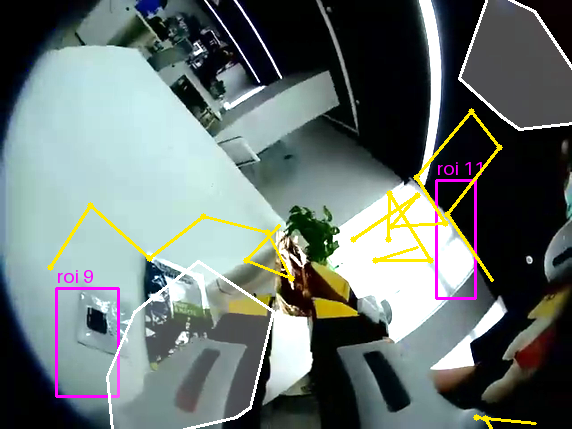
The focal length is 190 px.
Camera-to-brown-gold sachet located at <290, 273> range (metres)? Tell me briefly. Its depth is about 0.136 m.
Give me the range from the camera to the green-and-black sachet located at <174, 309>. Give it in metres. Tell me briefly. Maybe 0.188 m.
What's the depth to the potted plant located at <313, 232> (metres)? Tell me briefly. Roughly 1.010 m from the viewpoint.
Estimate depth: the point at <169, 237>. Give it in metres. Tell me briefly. Close to 0.271 m.
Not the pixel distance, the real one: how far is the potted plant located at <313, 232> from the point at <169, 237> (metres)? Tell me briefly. Somewhere around 0.811 m.
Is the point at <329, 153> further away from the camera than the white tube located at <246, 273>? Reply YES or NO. YES.
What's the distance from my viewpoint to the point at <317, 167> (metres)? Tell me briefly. I'd estimate 3.240 m.
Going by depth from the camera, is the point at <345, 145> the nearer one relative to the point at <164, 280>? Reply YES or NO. NO.
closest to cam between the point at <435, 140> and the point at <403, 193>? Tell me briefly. That's the point at <435, 140>.
